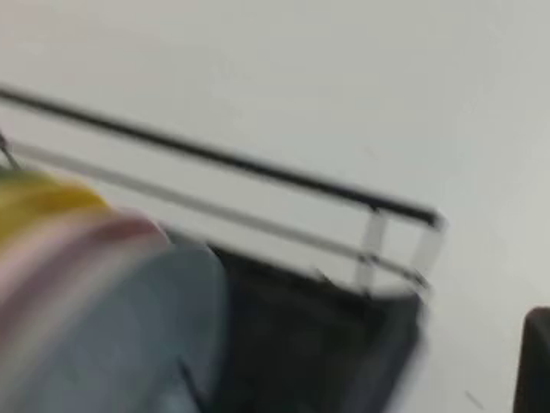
Question: Let me know the depth of the surface at (439, 404). In inches, please. No need to be exact. Return JSON.
Answer: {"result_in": 19}

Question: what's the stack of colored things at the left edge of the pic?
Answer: Plates or similar dishes

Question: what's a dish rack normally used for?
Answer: It holds washed dishes while they drain and dry.

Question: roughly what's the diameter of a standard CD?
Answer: About 12 cm

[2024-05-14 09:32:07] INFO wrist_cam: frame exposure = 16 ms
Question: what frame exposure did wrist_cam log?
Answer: The wrist_cam logged a frame exposure of 16 ms.

Question: How far is the point @ (297, 19) from the surface at (183, 37) in inches? No need to be exact. Return JSON.
Answer: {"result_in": 3}

Question: Estimate depth: the surface at (465, 34). In inches, please. No need to be exact. Return JSON.
Answer: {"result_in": 24}

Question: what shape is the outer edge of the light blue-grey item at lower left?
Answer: Rounded, curved

